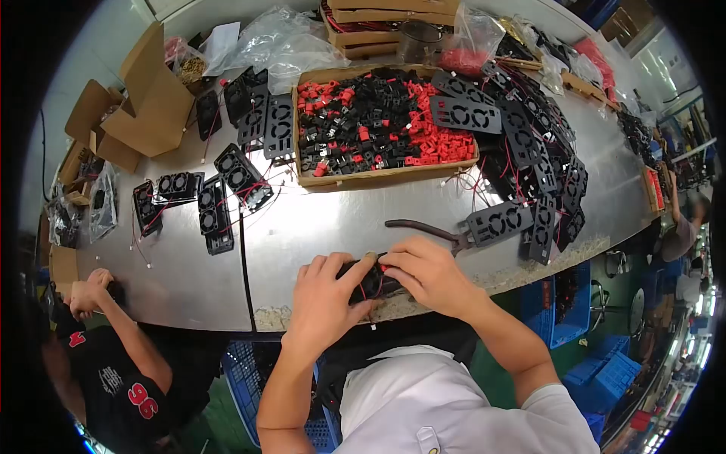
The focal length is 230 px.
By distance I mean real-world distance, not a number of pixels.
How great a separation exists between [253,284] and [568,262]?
2.072ft

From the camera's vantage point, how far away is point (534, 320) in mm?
1010

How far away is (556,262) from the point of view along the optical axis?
1.237ft

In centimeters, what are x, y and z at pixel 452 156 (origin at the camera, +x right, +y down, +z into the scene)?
(13.3, -12.7, 36.4)

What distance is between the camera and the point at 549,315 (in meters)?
0.892

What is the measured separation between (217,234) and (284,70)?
0.313 metres

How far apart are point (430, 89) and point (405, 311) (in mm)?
399

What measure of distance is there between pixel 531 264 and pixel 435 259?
0.260 meters

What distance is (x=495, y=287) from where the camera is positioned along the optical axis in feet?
1.191

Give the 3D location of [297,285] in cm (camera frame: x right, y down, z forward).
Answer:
(-10.0, 7.1, 28.8)

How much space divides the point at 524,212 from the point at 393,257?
0.890 feet

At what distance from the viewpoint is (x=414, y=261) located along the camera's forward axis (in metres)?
0.272

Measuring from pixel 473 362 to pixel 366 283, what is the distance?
0.375m

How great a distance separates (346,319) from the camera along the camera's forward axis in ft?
0.889

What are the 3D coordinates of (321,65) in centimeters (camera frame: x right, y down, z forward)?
(-10.4, -32.7, 36.2)

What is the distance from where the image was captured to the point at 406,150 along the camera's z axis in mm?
359

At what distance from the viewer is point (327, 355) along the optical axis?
564 millimetres

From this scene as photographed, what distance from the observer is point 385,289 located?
0.324 meters
